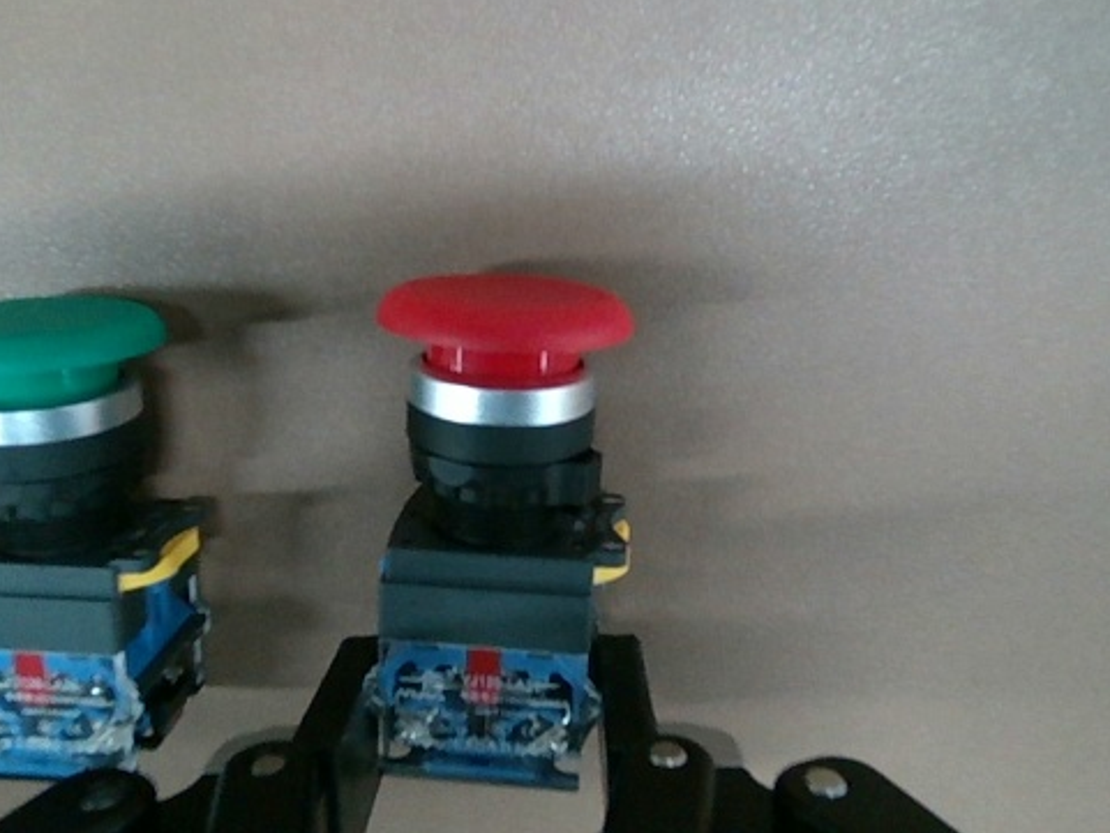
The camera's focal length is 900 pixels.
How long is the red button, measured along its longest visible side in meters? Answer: 0.038 m
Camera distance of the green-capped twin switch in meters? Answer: 0.139 m
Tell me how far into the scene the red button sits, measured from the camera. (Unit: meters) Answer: 0.133 m
